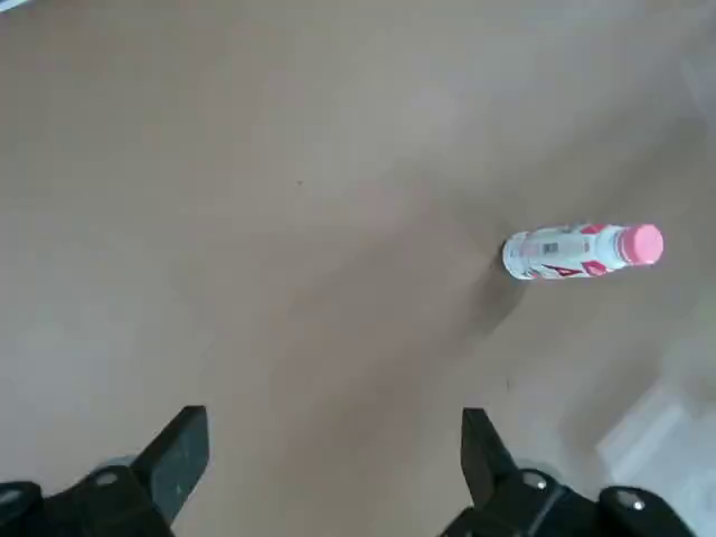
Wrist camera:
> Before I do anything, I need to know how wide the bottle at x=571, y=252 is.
6.0 centimetres
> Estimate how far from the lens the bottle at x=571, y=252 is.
49.2 centimetres
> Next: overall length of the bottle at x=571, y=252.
19.8 centimetres
